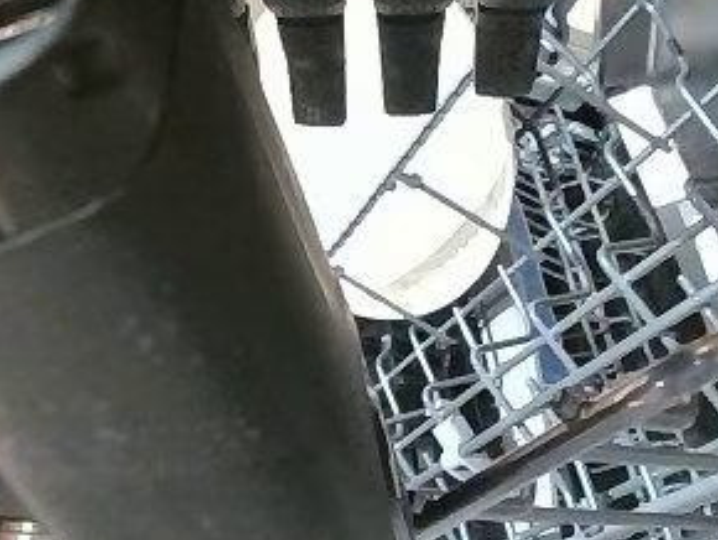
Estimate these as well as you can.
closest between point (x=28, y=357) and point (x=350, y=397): Point (x=28, y=357)
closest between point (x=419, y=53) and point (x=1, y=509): Point (x=419, y=53)
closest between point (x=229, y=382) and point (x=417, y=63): Point (x=229, y=382)
